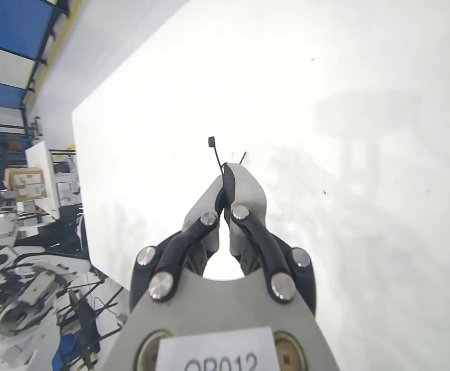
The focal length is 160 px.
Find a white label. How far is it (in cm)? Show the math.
Position in the image: (249, 349)
Edges: (158, 349), (275, 349)
Size in pixels = 275 - 158 = 117 px
Actual size ≈ 3.3 cm
Distance = focal length · actual size / size in pixels = 160 · 3.3 / 117 = 4.5 cm
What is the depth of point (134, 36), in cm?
135.0
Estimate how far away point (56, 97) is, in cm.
243.6
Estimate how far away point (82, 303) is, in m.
2.072
